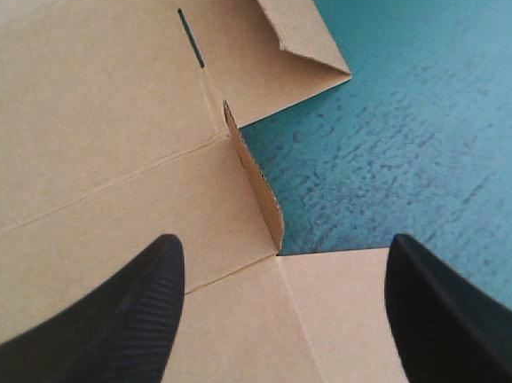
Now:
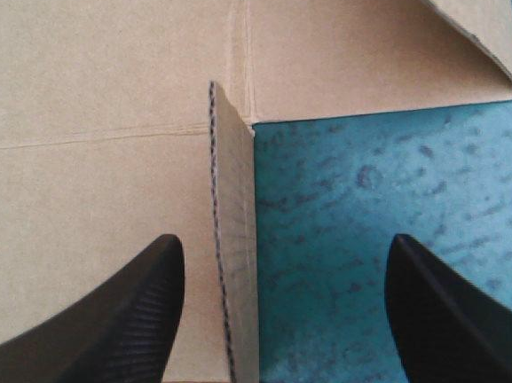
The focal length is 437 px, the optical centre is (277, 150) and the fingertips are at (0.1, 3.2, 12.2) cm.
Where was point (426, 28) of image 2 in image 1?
[297, 61]
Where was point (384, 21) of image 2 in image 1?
[278, 63]
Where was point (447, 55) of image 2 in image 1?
[312, 70]
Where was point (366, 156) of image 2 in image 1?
[293, 127]
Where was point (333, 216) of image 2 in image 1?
[288, 161]
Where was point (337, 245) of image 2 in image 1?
[295, 173]
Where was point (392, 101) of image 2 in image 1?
[296, 98]
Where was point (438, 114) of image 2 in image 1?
[320, 97]
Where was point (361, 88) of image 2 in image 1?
[280, 96]
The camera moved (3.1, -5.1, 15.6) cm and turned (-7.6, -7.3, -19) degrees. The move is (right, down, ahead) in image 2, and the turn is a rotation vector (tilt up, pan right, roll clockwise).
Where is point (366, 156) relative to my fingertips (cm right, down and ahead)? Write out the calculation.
Match in image 1: (293, 127)
Lens distortion: small
With the camera's turn undone = (293, 127) rotated by (7.6, 7.3, 19) degrees = (366, 84)
Parallax in y = 84 - 156 = -72 px
Pixels from centre = 84 - 150 = -66 px
Depth = (focal length · move down - pixels from centre · move ahead) / parallax = (437 · (-5.1) - (-66) · 15.6) / (-72) = (-2228.7 - (-1029.6)) / (-72) = -1199.1 / (-72) = 16.7 cm
Right of the camera = (x - centre x) · depth / focal length = (366 - 277) · 16.7 / 437 = 3.4 cm
Down from the camera = (y - centre y) · depth / focal length = (156 - 150) · 16.7 / 437 = 0.2 cm
From the fingertips = (right, down, depth) - fingertips = (3.4, 0.2, 16.7) - (0.1, 3.2, 12.2) = (3.3, -3.0, 4.5) cm
Between the fingers? no
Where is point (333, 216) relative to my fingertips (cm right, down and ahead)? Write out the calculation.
Match in image 1: (288, 161)
Lens distortion: small
With the camera's turn undone = (288, 161) rotated by (7.6, 7.3, 19) degrees = (349, 116)
Parallax in y = 116 - 216 = -100 px
Pixels from centre = 116 - 150 = -34 px
Depth = (focal length · move down - pixels from centre · move ahead) / parallax = (437 · (-5.1) - (-34) · 15.6) / (-100) = (-2228.7 - (-530.4)) / (-100) = -1698.3 / (-100) = 17.0 cm
Right of the camera = (x - centre x) · depth / focal length = (333 - 277) · 17.0 / 437 = 2.2 cm
Down from the camera = (y - centre y) · depth / focal length = (216 - 150) · 17.0 / 437 = 2.6 cm
From the fingertips = (right, down, depth) - fingertips = (2.2, 2.6, 17.0) - (0.1, 3.2, 12.2) = (2.1, -0.6, 4.8) cm
Between the fingers? no
